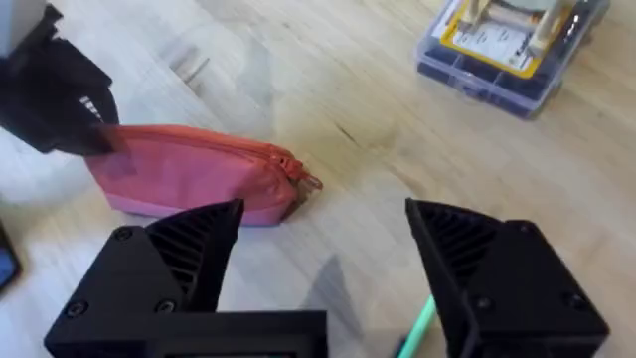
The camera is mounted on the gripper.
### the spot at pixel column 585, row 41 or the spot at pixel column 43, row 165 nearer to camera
The spot at pixel column 585, row 41 is closer to the camera.

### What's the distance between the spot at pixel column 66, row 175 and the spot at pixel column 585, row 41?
My estimate is 0.63 meters.

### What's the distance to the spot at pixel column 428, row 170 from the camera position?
Roughly 0.37 meters.

